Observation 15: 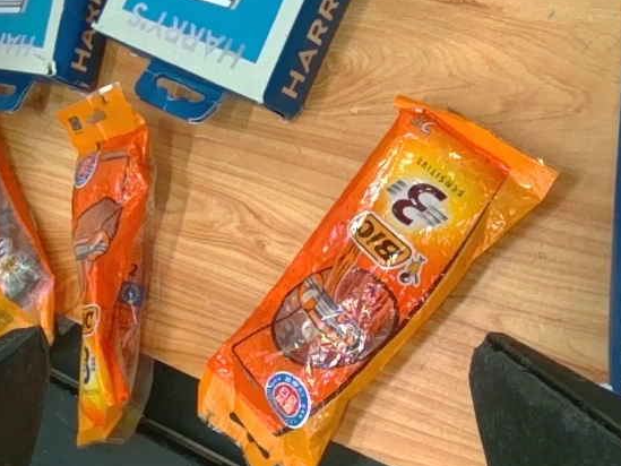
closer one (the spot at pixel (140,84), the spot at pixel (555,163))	the spot at pixel (555,163)
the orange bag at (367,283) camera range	30.0 centimeters
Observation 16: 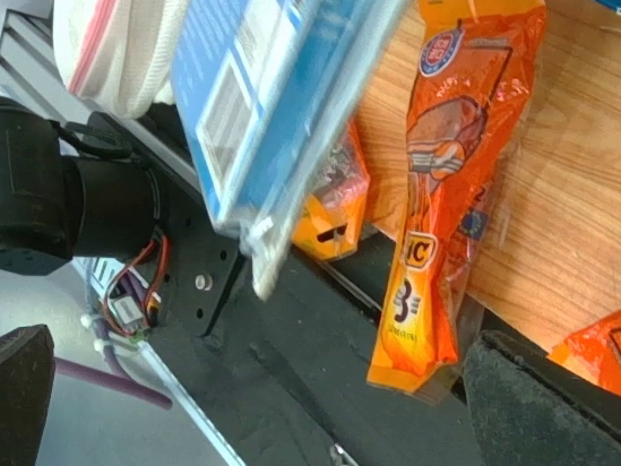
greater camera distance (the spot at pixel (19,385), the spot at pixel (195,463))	the spot at pixel (195,463)
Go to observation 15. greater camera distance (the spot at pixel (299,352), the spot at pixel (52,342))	the spot at pixel (52,342)
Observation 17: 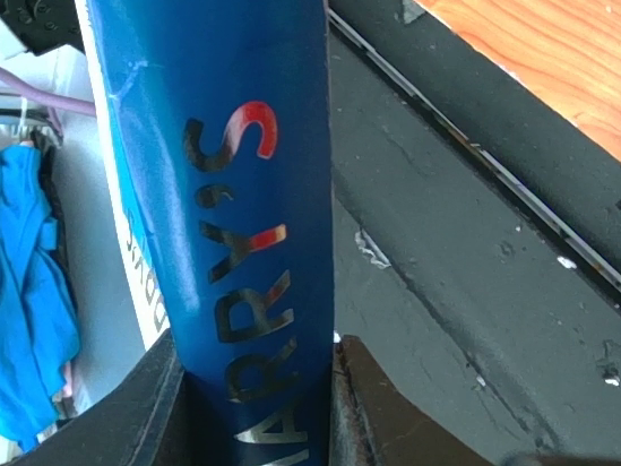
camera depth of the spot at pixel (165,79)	8.9 centimeters
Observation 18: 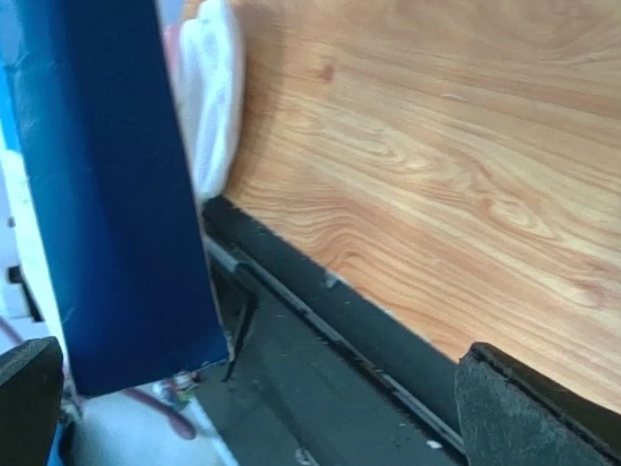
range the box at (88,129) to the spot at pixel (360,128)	32.6 centimeters
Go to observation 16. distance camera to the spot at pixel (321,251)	38.9 centimeters
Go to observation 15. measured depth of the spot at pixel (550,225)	29.5 centimeters
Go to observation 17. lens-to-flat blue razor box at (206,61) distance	8.9 centimeters
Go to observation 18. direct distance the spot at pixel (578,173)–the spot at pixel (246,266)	30.3 centimeters
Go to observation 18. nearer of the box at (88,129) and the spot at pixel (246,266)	the box at (88,129)
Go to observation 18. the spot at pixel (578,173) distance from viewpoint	30.7 centimeters
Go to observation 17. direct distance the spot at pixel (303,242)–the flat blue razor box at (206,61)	3.2 centimeters
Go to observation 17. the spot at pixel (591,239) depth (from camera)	28.4 centimeters
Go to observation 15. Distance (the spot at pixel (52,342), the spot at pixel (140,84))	17.0 centimeters
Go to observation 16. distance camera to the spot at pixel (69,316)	55.6 centimeters
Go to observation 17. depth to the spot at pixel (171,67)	8.9 centimeters
